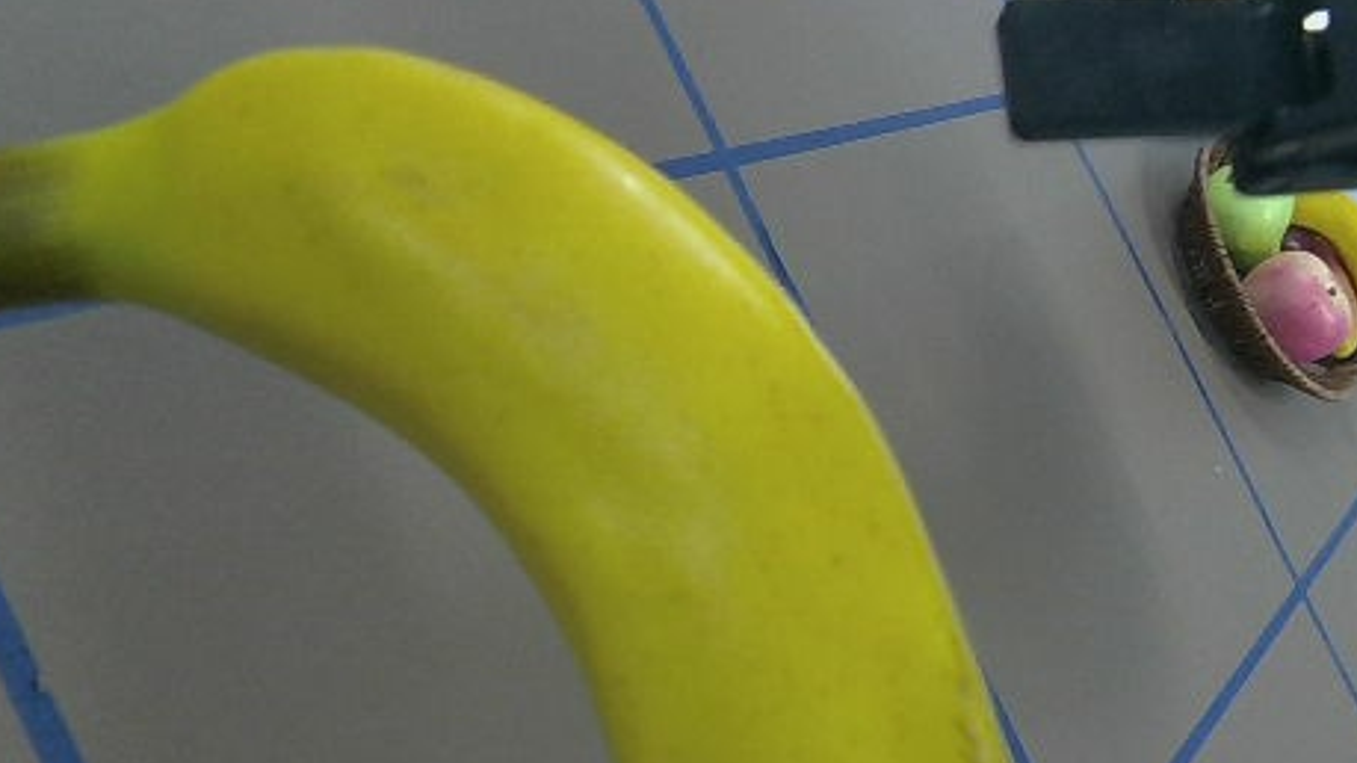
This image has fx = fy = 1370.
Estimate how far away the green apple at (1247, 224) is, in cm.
103.2
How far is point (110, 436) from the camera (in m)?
0.403
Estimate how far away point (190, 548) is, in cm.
40.8
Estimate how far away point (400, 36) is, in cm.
54.4
